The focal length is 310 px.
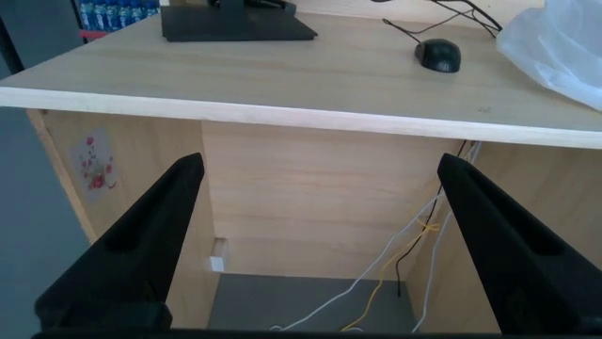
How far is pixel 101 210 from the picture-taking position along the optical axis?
0.40 metres

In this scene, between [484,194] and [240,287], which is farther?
[240,287]

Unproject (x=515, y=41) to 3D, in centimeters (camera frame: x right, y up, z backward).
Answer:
(29.6, 18.3, -40.3)

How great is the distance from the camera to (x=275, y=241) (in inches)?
43.44

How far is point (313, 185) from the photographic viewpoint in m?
0.94

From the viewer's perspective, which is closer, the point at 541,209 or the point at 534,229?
the point at 534,229

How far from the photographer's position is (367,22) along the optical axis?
0.58 meters

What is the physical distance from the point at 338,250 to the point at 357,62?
2.777ft

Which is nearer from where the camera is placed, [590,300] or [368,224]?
[590,300]

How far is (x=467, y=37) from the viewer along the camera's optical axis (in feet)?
1.86

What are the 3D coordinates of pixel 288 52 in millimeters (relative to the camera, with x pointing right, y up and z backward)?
(-12, 164, -398)

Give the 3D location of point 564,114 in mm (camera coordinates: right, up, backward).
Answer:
(268, 63, -298)

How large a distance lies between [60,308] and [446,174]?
13.0cm

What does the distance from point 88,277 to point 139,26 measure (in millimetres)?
485

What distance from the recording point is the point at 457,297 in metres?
0.89

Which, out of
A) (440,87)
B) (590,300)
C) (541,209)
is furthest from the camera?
(541,209)

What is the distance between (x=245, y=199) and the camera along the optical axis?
38.22 inches

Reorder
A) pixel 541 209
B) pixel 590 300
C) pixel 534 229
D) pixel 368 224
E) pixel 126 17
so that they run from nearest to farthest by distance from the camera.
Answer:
pixel 590 300 < pixel 534 229 < pixel 541 209 < pixel 368 224 < pixel 126 17

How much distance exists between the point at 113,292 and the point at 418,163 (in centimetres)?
91.7

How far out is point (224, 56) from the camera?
0.36 metres

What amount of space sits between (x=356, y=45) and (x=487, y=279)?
432mm

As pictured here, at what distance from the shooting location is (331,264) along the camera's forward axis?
3.840ft

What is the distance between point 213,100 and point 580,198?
2.186 feet
